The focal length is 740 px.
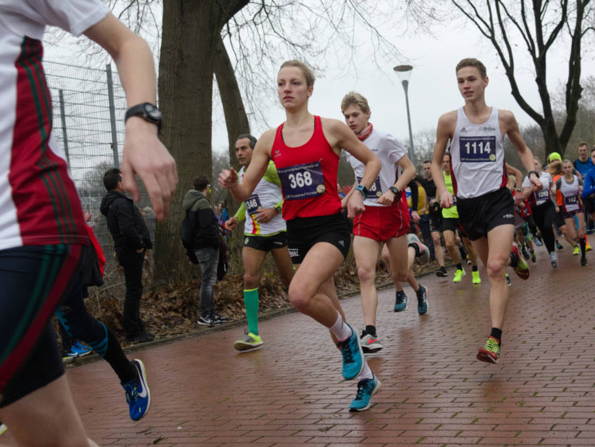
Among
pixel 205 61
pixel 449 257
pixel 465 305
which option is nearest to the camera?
pixel 465 305

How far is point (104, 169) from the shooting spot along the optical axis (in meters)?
12.1

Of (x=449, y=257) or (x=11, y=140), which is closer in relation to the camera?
(x=11, y=140)

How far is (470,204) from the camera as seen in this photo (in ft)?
20.9

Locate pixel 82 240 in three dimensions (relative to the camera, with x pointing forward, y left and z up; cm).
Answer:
(211, 61, -5)

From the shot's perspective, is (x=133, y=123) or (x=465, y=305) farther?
(x=465, y=305)

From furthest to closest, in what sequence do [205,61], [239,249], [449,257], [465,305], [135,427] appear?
[449,257] > [239,249] > [205,61] > [465,305] > [135,427]

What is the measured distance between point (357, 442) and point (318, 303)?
1.02m

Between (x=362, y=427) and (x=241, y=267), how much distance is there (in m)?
9.78

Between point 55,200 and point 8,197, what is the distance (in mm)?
122

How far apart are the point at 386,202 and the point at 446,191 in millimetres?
496

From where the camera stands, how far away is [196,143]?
40.9 ft

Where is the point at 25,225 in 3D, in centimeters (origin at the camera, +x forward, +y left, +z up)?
(196, 71, 0)

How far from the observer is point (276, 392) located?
229 inches

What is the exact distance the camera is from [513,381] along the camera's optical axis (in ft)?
17.1

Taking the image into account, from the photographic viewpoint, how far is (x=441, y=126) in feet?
21.5

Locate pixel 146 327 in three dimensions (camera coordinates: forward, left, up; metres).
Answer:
(10.41, 2.10, -1.45)

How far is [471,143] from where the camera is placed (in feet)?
21.1

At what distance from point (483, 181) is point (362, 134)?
72.9 inches

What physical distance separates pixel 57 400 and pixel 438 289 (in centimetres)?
1100

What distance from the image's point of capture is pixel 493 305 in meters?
5.87

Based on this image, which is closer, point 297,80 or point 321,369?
point 297,80

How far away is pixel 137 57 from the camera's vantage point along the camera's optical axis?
212 cm
